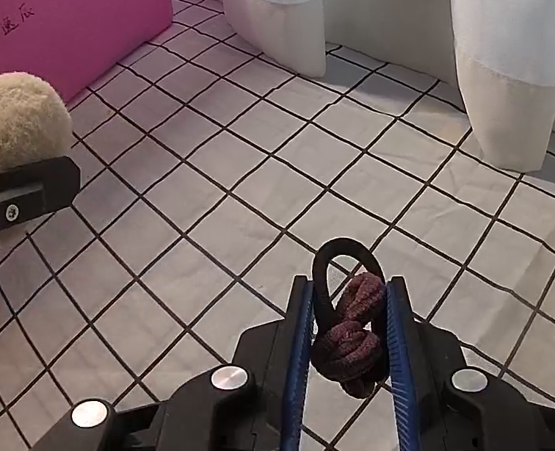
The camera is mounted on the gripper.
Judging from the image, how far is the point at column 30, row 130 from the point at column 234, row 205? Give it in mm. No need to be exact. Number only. 154
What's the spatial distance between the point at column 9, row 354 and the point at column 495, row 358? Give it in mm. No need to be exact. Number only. 276
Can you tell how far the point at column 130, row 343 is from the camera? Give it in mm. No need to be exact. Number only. 233
